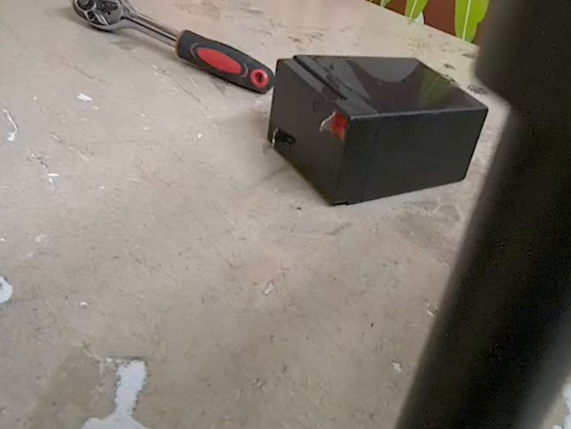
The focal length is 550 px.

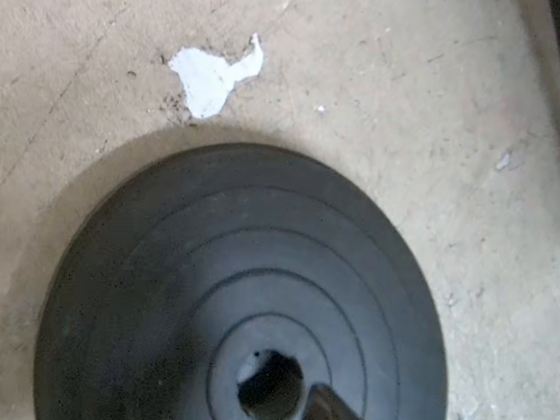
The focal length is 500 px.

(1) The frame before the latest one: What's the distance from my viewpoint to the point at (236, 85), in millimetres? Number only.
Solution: 384
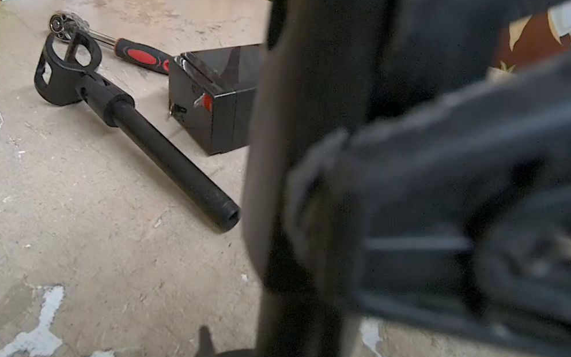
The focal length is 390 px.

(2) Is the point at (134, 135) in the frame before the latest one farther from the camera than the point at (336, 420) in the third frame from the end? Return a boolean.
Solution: false
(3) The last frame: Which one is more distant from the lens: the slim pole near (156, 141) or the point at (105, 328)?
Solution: slim pole near (156, 141)
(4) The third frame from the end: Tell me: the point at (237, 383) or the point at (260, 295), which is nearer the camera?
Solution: point at (237, 383)
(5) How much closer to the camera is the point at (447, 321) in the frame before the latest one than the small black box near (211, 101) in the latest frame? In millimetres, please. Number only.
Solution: 73
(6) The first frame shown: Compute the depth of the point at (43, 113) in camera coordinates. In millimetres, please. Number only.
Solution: 319
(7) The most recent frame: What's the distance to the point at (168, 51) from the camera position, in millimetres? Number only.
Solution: 410
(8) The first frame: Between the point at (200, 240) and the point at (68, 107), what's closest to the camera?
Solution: point at (200, 240)
